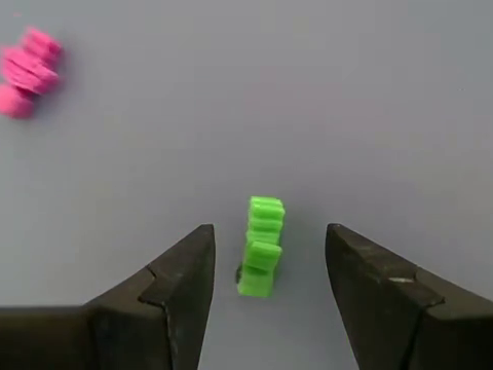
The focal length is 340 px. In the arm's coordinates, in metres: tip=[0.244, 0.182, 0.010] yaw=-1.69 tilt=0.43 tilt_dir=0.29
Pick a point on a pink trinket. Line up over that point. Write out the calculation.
Pink trinket: pixel (23, 71)
Spot straight below the gripper: (275, 242)
Offset right in the picture ≈ -0.093 m
Offset up in the picture ≈ 0.060 m
Picture right, in the arm's axes = (cos(yaw), sin(yaw)) = (cos(-1.69), sin(-1.69)) = (-0.119, -0.993)
Picture up, in the arm's axes = (-sin(yaw), cos(yaw)) = (0.993, -0.119)
Move = offset right × picture right + offset up × picture up = -0.093 × (-0.119, -0.993) + 0.060 × (0.993, -0.119) = (0.071, 0.085) m
Goal = tip + move = (0.244, 0.182) + (0.071, 0.085) = (0.315, 0.267) m
Distance to move = √(0.071² + 0.085²) = 0.111 m
Lined up before the move (within 0.02 m)? 0.111 ≥ 0.02, so no
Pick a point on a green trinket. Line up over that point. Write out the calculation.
Green trinket: pixel (262, 247)
Spot straight below the gripper: (275, 242)
Offset right in the picture ≈ -0.004 m
Offset up in the picture ≈ -0.001 m
Picture right, in the arm's axes = (cos(yaw), sin(yaw)) = (cos(-1.69), sin(-1.69)) = (-0.119, -0.993)
Picture up, in the arm's axes = (-sin(yaw), cos(yaw)) = (0.993, -0.119)
Move = offset right × picture right + offset up × picture up = -0.004 × (-0.119, -0.993) + (-0.001) × (0.993, -0.119) = (-0.001, 0.004) m
Goal = tip + move = (0.244, 0.182) + (-0.001, 0.004) = (0.243, 0.186) m
Distance to move = √((-0.001)² + 0.004²) = 0.004 m
Lined up before the move (within 0.02 m)? 0.004 < 0.02, so yes
